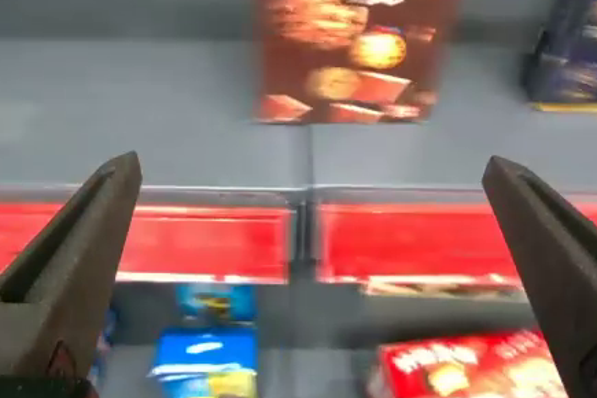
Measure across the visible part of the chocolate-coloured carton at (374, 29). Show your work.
Real size ≈ 9.2 cm
Edges: (258, 29), (448, 29)
Size in the image = 448 - 258 = 190 px
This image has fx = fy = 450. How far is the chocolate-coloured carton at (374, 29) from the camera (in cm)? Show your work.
Depth = focal length · real size / size in the image = 450 · 9.2 / 190 = 21.8 cm
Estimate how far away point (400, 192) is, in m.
0.222
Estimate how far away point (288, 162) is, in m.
0.237
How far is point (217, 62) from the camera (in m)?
0.295
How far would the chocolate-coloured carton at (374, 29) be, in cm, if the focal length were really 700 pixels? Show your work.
Depth = focal length · real size / size in the image = 700 · 9.2 / 190 = 33.9 cm
